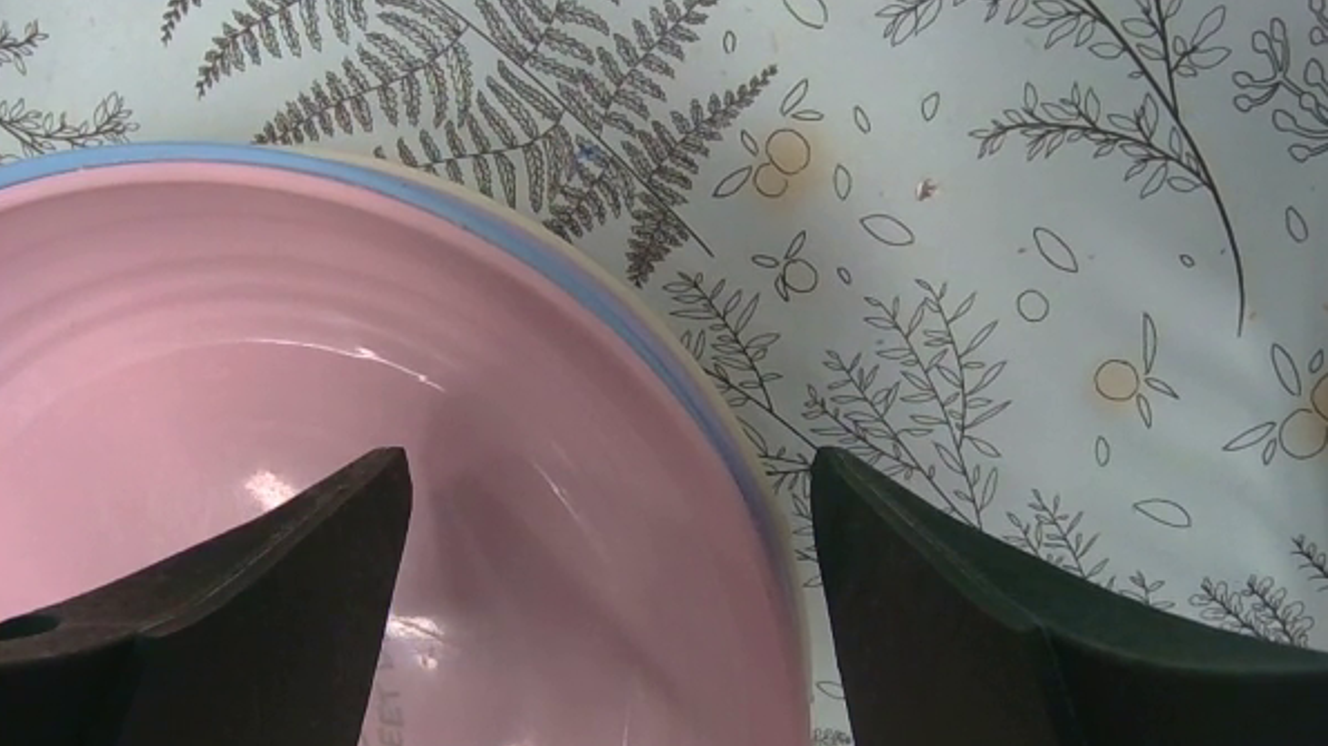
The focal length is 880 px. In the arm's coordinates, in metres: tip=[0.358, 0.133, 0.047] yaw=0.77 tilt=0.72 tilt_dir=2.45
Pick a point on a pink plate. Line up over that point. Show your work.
Pink plate: pixel (146, 347)
Going straight down, the gripper lands at: (606, 468)
Error right in the picture ≈ -0.083 m
Error up in the picture ≈ 0.019 m
Picture right, in the arm's axes = (cos(yaw), sin(yaw)) = (cos(0.77), sin(0.77)) = (0.718, 0.696)
Picture up, in the arm's axes = (-sin(yaw), cos(yaw)) = (-0.696, 0.718)
Move = error right × picture right + error up × picture up = -0.083 × (0.718, 0.696) + 0.019 × (-0.696, 0.718) = (-0.073, -0.044) m
Target = tip + move = (0.358, 0.133) + (-0.073, -0.044) = (0.285, 0.089) m
Length of the move = √((-0.073)² + (-0.044)²) = 0.085 m
Lined up already (within 0.02 m)? 0.085 ≥ 0.02, so no
